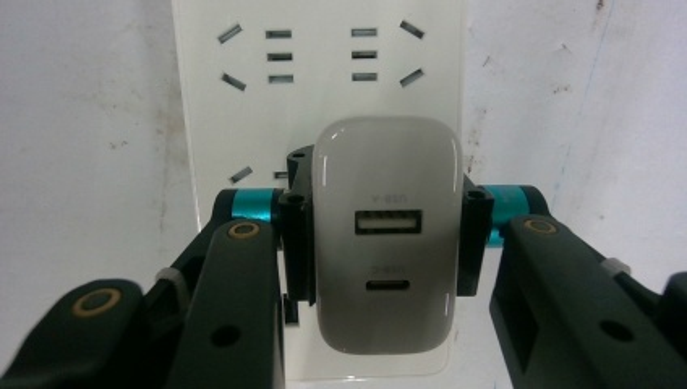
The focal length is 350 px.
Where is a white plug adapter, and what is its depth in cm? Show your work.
Pixel: (388, 170)
Opposite edges: (387, 117), (387, 352)
Size in pixels = 352 − 117 = 235 px
Actual size ≈ 5.9 cm
Distance from the camera = focal length × actual size ÷ size in pixels = 350 × 5.9 ÷ 235 = 8.8 cm
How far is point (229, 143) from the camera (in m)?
0.110
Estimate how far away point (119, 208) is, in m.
0.144
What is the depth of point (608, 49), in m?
0.134
